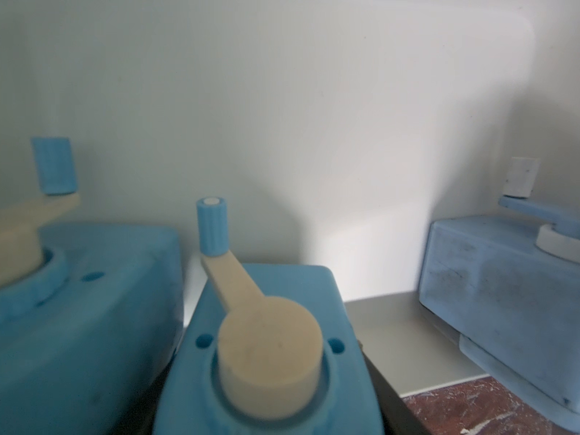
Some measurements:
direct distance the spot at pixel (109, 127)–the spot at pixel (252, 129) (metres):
0.06
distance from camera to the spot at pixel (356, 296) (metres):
0.16
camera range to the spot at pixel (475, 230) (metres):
0.14
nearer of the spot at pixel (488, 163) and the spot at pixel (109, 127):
spot at pixel (109, 127)
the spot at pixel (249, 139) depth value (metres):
0.11
